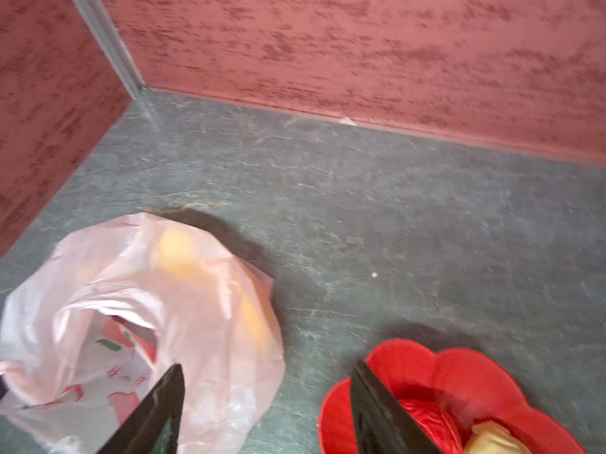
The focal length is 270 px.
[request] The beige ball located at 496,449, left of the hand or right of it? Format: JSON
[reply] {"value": "right"}
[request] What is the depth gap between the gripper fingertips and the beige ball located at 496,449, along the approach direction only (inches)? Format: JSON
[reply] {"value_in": 2.8}
